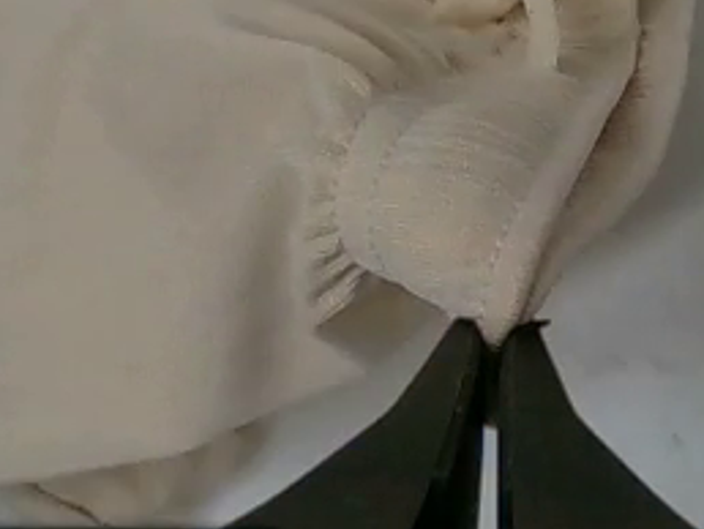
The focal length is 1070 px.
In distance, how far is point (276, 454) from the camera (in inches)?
16.31

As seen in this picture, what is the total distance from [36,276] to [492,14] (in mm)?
181

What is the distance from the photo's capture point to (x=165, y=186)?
0.356m

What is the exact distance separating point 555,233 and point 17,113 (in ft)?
0.874

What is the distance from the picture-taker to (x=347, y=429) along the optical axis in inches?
15.82

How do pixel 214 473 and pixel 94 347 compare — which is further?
pixel 214 473

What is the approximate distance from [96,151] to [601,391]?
0.186 meters

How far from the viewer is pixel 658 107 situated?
1.012ft

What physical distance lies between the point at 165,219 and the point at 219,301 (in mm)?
31

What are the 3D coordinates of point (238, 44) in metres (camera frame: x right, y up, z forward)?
(-0.034, 0.067, 0.335)

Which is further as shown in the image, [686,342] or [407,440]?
[686,342]

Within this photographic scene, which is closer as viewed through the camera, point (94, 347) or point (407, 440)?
point (407, 440)

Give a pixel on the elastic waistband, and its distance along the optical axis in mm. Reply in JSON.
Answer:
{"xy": [462, 197], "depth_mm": 161}

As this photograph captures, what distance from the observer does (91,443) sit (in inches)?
15.48

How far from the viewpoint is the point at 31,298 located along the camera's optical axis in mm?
392

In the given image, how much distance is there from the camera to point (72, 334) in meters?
0.388

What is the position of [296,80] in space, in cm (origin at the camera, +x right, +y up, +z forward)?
(-1.6, 5.5, 32.3)

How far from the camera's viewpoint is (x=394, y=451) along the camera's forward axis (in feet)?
0.324
